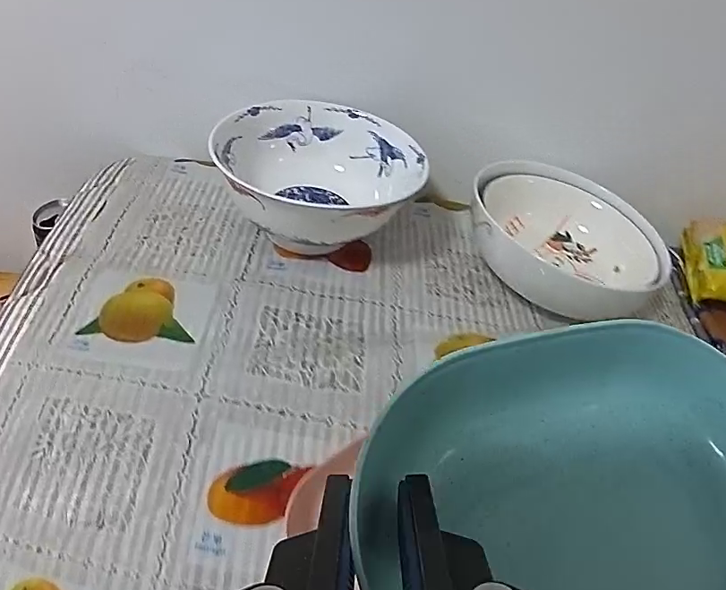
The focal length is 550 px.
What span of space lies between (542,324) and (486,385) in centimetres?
33.5

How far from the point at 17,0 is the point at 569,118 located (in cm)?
58.0

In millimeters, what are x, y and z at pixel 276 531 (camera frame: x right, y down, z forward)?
(-49, 129, 282)

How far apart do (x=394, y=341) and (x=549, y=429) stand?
25.9 centimetres

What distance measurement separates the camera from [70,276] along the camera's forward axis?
0.393 m

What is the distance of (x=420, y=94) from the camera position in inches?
19.97

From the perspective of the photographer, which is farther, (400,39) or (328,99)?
(328,99)

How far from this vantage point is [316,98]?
1.678 feet

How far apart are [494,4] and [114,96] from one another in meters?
0.381

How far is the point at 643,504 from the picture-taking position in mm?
137

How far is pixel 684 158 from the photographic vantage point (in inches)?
20.72

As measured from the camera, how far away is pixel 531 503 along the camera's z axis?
134 millimetres

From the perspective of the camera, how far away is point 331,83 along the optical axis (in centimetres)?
50.2

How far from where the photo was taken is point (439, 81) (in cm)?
49.8

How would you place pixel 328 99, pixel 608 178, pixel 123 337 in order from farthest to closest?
pixel 608 178
pixel 328 99
pixel 123 337

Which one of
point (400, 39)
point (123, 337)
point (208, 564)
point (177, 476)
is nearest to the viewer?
point (208, 564)

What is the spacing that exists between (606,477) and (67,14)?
58.1 centimetres

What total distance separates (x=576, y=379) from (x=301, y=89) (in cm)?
43.8

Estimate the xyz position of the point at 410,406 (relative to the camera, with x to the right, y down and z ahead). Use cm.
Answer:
(1.1, 2.6, 12.9)

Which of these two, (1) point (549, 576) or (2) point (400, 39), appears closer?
(1) point (549, 576)

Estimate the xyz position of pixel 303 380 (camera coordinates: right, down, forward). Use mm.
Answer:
(-40, 56, 361)

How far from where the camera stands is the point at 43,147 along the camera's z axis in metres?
0.533

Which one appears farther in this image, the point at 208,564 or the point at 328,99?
the point at 328,99
